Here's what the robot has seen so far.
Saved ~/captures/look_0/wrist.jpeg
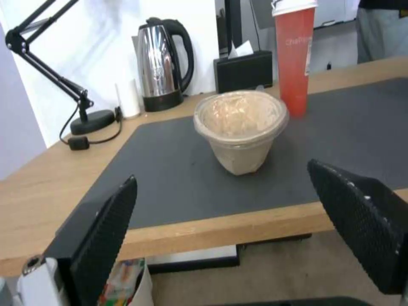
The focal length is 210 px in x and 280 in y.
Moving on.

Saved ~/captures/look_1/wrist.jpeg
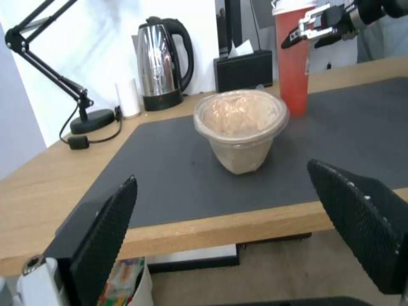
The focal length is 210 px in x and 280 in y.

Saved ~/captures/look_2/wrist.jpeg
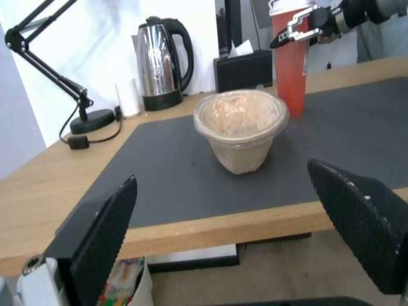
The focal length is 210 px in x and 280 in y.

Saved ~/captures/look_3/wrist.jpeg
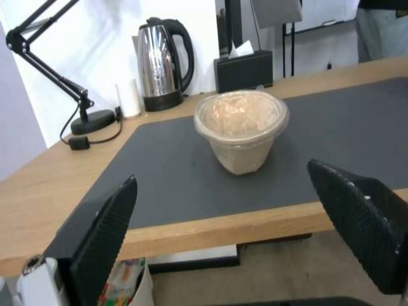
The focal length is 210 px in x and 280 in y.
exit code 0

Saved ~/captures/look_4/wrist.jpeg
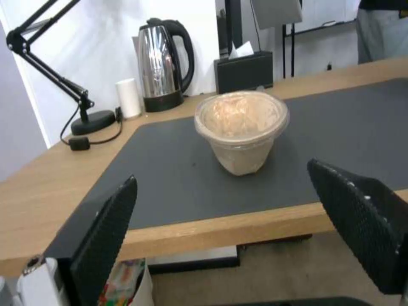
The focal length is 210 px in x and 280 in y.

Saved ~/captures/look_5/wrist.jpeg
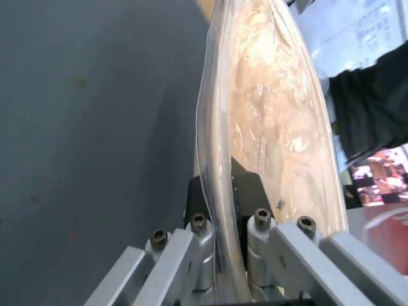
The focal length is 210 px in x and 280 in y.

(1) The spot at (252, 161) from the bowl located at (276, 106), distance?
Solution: Straight-line distance, the spot at (252, 161) to the bowl located at (276, 106): 1.8 in.
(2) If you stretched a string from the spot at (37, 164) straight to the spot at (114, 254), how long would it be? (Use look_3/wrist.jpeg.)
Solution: The vector from the spot at (37, 164) to the spot at (114, 254) has a length of 22.6 in.
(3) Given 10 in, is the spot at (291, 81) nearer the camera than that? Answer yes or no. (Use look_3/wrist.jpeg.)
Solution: no
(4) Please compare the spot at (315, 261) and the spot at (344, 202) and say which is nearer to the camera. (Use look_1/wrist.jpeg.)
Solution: Depth-wise, of the spot at (315, 261) and the spot at (344, 202), the nearer is the spot at (344, 202).
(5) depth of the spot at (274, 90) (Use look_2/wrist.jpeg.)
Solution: From where the picture was taken, the spot at (274, 90) is about 27.8 in away.
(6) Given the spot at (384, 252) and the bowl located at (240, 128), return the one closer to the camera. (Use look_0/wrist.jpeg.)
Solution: Weighing the spot at (384, 252) against the bowl located at (240, 128) for camera distance, the nearer is the spot at (384, 252).
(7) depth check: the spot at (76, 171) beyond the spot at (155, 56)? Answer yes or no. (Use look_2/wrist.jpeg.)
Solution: no
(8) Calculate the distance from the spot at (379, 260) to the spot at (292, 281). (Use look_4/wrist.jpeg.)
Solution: In the real scene, the spot at (379, 260) and the spot at (292, 281) are separated by 45.1 in, point to point.
